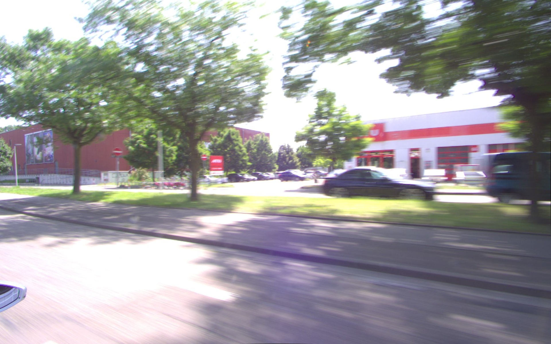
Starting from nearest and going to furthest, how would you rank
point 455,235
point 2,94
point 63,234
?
point 455,235, point 63,234, point 2,94

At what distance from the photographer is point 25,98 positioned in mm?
14623

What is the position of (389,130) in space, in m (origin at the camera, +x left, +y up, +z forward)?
(-13.09, 5.18, 32.48)

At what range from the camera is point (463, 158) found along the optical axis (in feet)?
95.2

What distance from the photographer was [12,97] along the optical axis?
15451 millimetres

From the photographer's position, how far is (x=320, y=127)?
19.6 meters

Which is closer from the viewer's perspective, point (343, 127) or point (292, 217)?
point (292, 217)

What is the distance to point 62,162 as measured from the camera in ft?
177

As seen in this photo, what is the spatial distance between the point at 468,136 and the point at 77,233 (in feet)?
108

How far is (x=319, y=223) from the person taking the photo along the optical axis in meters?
7.71

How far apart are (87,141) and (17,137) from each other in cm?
6536

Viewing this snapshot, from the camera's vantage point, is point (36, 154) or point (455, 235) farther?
point (36, 154)

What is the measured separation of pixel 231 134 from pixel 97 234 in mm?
43276

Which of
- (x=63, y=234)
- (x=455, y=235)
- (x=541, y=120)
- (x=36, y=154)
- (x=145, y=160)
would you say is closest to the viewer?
(x=455, y=235)

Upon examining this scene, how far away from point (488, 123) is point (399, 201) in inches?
961

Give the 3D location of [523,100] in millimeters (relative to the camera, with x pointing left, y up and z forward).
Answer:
(-6042, 1805, 6879)

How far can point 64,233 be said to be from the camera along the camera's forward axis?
7902 millimetres

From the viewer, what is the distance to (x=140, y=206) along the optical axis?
12534mm

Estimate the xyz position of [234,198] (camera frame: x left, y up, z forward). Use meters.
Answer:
(2.01, -0.99, 13.67)

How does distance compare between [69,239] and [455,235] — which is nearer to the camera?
[455,235]

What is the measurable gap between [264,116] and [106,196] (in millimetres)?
10646

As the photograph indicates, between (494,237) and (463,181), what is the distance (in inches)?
587

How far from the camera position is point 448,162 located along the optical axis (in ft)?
97.5
